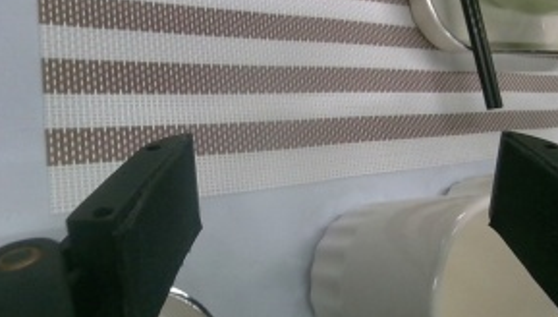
Input: Using depth, how far is the placemat @ (234, 45) from the spot at (275, 31)?
Output: About 1.9 centimetres apart.
Input: What's the depth of the placemat @ (234, 45) in this frame?
Output: Estimated at 16.2 centimetres.
Input: Is the spot at (325, 105) nearer the camera than the spot at (182, 93) is? Reply YES or NO.
Output: NO
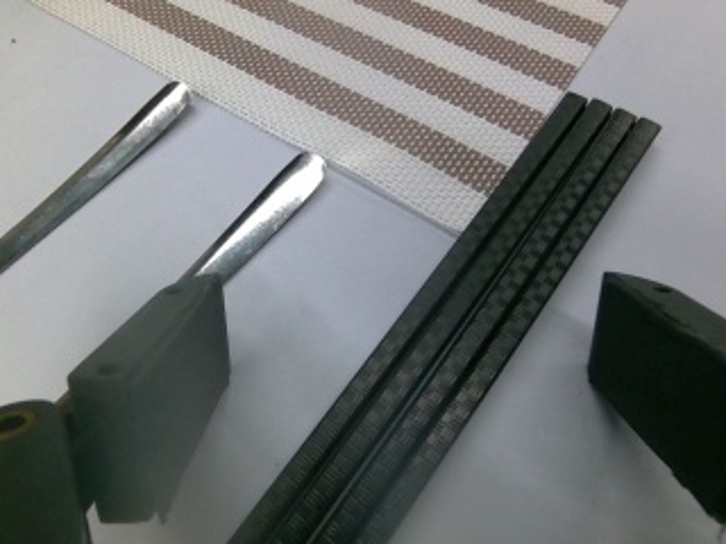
Input: Using depth, how far is the spot at (529, 146) from the black chopsticks @ (475, 318)?
Output: About 5.0 centimetres apart.
Input: What's the depth of the black chopsticks @ (475, 318) in this frame?
Output: Estimated at 10.3 centimetres.
Input: Is the spot at (529, 146) nearer the camera than the spot at (454, 411) is? Reply YES or NO.
Output: NO
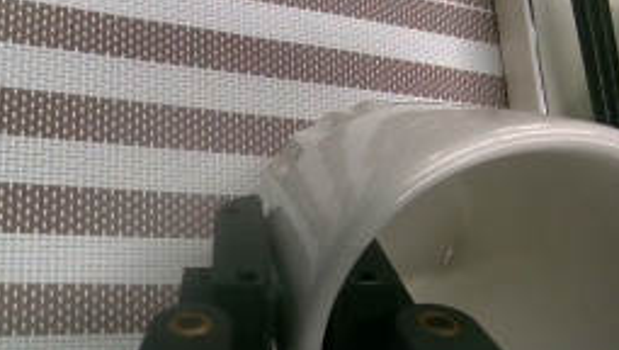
Input: Using depth, how far is the striped mat @ (202, 98) from the spot at (207, 27)?
Output: About 2.0 centimetres apart.
Input: What's the depth of the striped mat @ (202, 98) in this frame?
Output: Estimated at 13.8 centimetres.
Input: Is the spot at (52, 142) nearer the camera than the spot at (207, 27) is? Reply YES or NO.
Output: YES
